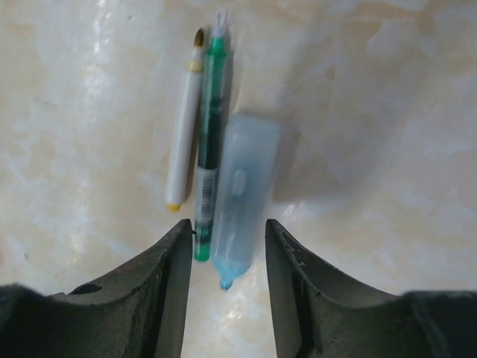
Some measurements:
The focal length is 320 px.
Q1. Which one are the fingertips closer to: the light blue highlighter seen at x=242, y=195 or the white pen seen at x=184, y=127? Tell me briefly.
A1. The light blue highlighter is the nearer one.

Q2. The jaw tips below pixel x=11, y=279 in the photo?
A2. No.

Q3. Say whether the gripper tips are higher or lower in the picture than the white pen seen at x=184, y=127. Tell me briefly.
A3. The gripper tips are lower in the picture.

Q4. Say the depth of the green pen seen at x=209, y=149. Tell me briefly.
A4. The green pen seen at x=209, y=149 sits about 14.7 centimeters away.

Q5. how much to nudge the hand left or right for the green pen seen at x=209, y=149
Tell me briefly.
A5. Looks like 0.9 centimeters to the left.

